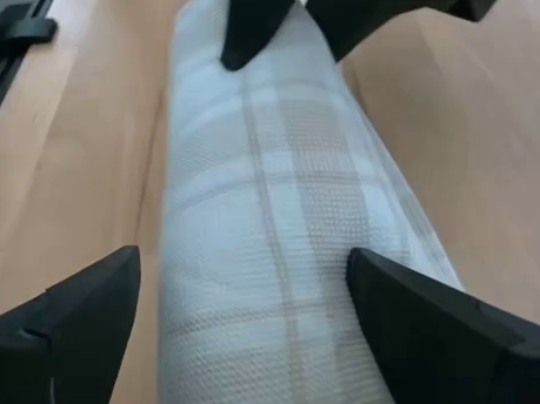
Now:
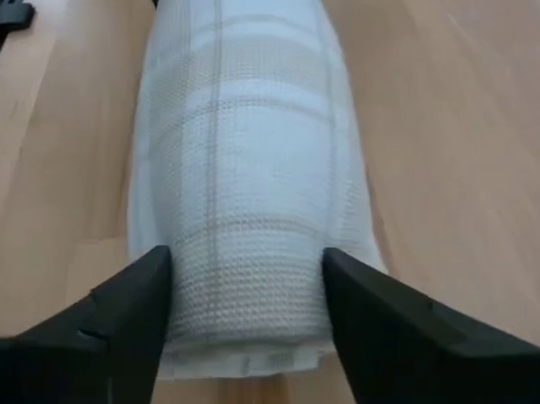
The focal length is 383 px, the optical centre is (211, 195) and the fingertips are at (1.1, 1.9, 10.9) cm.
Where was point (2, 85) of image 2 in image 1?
[21, 96]
